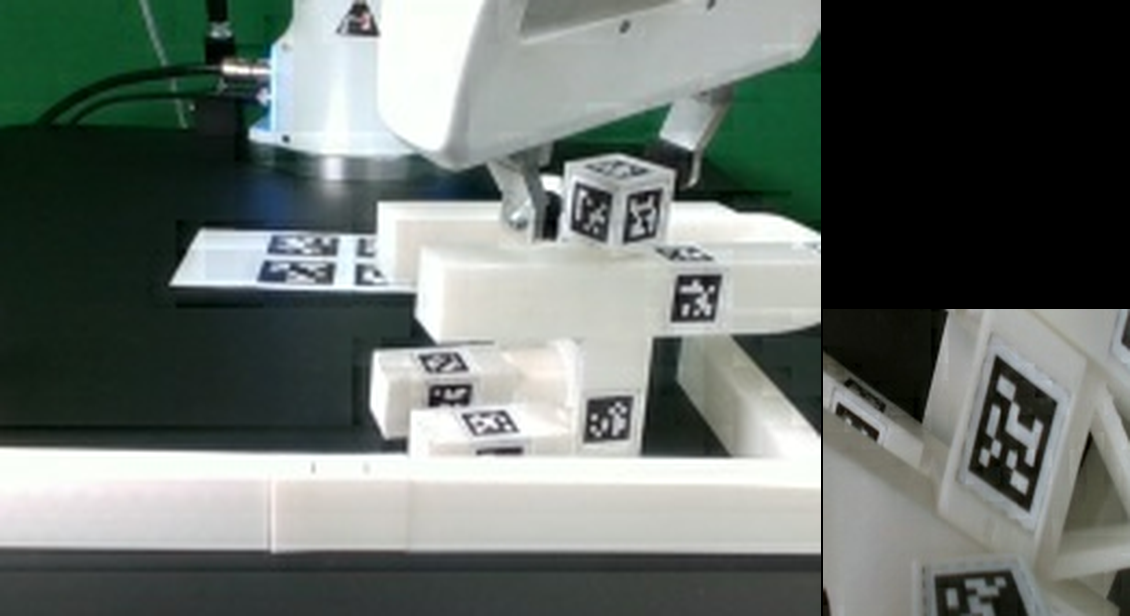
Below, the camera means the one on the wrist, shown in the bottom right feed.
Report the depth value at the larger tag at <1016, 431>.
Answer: 3.8 in
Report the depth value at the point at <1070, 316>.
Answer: 3.8 in
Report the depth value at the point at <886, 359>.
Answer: 7.1 in
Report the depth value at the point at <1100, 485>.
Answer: 7.6 in
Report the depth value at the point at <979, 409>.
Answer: 3.7 in
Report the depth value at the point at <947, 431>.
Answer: 7.4 in
